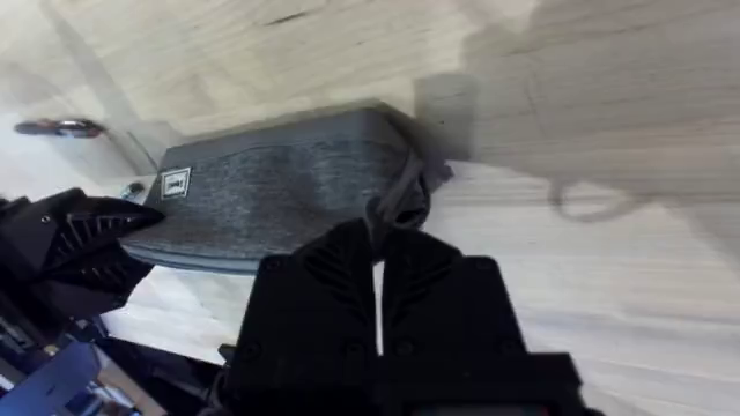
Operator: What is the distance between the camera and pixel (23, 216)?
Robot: 277 mm.
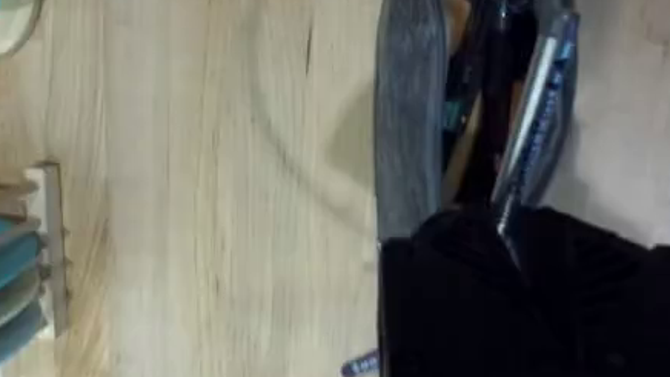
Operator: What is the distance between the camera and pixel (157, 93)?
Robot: 376 mm.
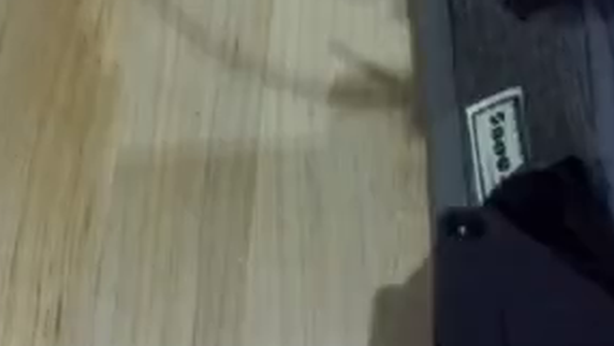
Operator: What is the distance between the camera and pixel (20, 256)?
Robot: 261 mm.
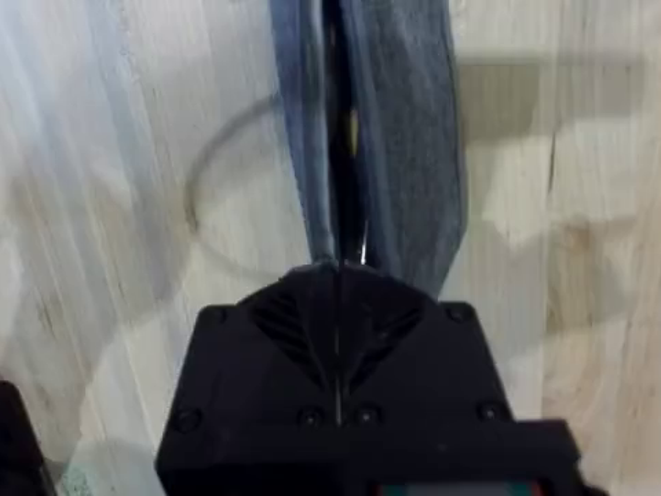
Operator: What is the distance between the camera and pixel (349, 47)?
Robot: 191 mm.
